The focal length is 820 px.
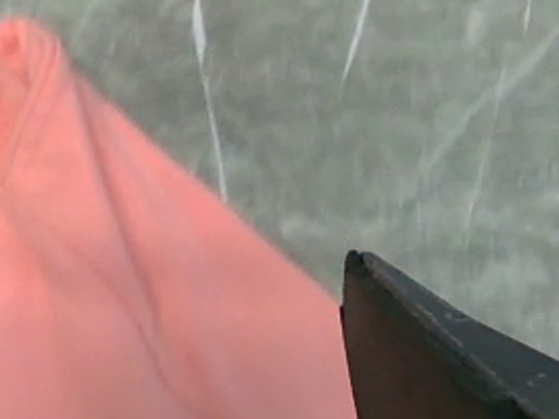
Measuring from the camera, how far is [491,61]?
0.384 meters

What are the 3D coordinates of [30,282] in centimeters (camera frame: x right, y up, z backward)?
(-9.0, -2.7, -29.0)

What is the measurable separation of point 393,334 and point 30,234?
0.202 m

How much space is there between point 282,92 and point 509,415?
26.8 centimetres

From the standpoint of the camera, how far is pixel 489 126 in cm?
37.8

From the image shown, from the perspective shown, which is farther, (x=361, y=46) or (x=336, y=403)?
(x=361, y=46)

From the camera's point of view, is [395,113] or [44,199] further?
[395,113]

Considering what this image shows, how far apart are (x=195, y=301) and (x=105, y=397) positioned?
4.9 centimetres

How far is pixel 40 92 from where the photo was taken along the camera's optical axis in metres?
0.282

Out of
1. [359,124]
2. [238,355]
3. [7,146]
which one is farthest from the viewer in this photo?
[359,124]

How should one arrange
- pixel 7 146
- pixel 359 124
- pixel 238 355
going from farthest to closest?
1. pixel 359 124
2. pixel 238 355
3. pixel 7 146

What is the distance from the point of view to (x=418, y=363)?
0.107 meters

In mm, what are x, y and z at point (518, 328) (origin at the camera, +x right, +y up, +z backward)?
(102, -51, -369)

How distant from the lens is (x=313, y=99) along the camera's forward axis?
0.345 metres

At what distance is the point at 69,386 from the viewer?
0.291m

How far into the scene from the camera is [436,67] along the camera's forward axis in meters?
0.371

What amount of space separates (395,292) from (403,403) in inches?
0.65

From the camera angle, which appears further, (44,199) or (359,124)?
(359,124)

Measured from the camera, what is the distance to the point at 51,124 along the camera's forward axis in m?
0.284

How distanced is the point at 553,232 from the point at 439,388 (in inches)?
11.94

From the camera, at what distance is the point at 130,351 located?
30.1 centimetres

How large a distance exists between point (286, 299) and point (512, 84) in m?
0.151

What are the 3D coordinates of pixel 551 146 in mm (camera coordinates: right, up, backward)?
(123, 29, -390)
